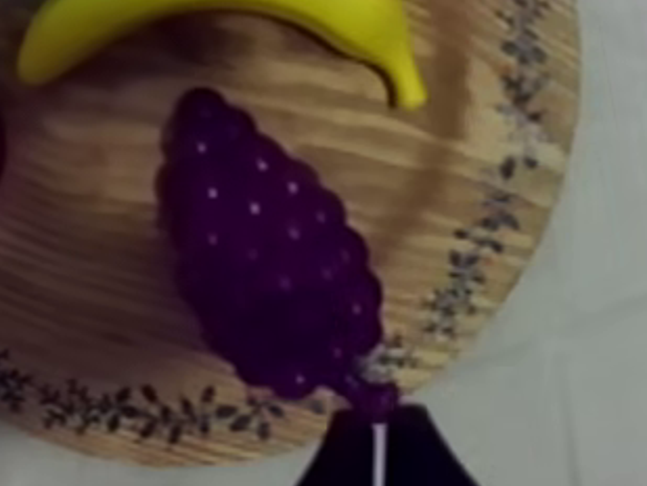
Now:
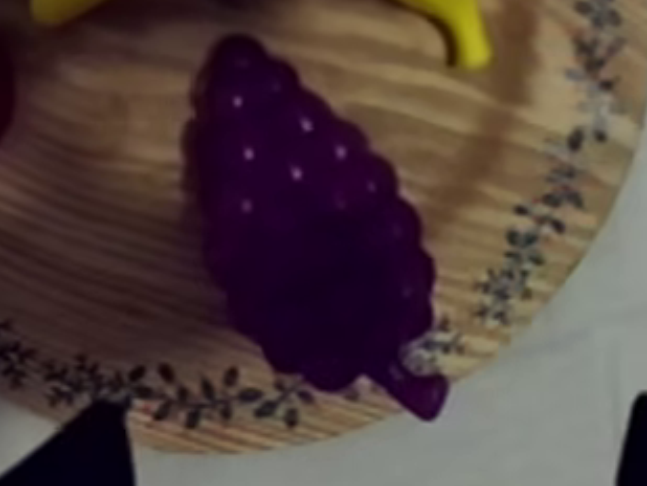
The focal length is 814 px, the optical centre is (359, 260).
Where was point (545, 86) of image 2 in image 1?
[478, 121]
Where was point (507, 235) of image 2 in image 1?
[450, 258]
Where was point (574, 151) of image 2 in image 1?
[507, 179]
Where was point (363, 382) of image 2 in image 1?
[324, 393]
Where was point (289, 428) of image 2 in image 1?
[262, 440]
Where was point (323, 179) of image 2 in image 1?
[278, 213]
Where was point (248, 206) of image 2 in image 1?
[214, 240]
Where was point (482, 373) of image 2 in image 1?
[434, 384]
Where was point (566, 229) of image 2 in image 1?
[504, 249]
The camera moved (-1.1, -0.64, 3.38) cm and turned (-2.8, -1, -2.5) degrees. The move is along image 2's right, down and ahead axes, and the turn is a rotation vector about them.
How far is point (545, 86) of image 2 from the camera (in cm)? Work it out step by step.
Same point in image 1: (478, 121)
Lens distortion: too large to triangulate
Depth by eye ≈ 29.0 cm
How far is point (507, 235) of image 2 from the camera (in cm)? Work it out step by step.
Same point in image 1: (450, 258)
Lens distortion: small
With the camera's turn undone = (450, 258) rotated by (2.8, 1, 2.5) degrees = (465, 222)
Disparity in x = 465 - 507 = -42 px
Pixels from centre = 465 - 359 = 106 px
Depth = (focal length · move right - pixels from centre · move ahead) / disparity = (814 · (-1.1) - 106 · 3.38) / (-42) = (-895.4 - 358.28) / (-42) = -1253.68 / (-42) = 29.8 cm
